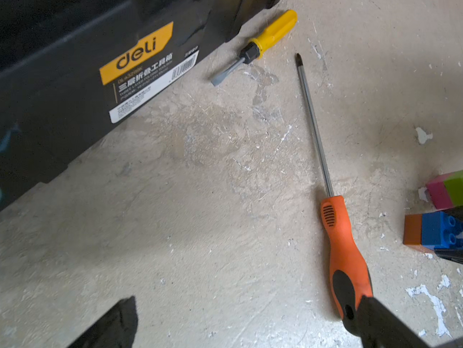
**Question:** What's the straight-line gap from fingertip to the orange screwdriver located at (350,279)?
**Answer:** 13.5 cm.

